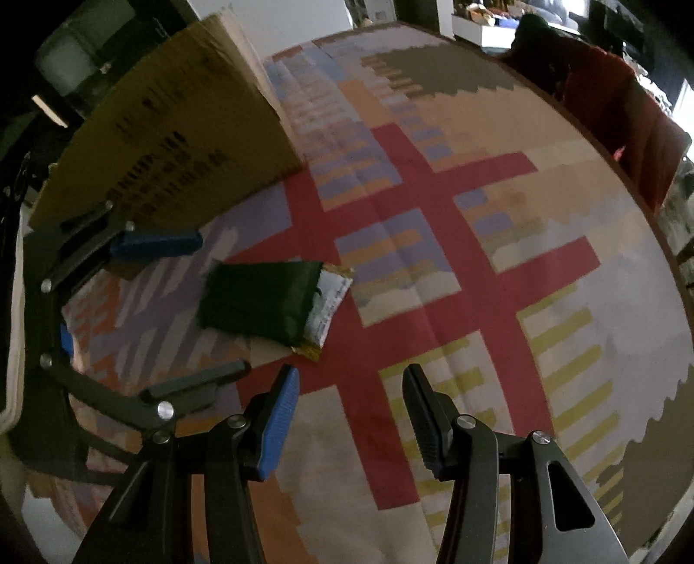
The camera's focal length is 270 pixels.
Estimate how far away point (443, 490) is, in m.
0.112
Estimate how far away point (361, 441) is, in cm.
13.2
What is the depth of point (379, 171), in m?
0.184
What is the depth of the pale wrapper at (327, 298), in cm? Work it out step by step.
True size: about 5.6 cm
Opposite edges: (306, 356), (340, 267)
Apparent size = sqrt((340 - 306)^2 + (356 - 267)^2) = 95 px
Distance from the camera = focal length * true size / apparent size = 270 * 5.6 / 95 = 15.9 cm
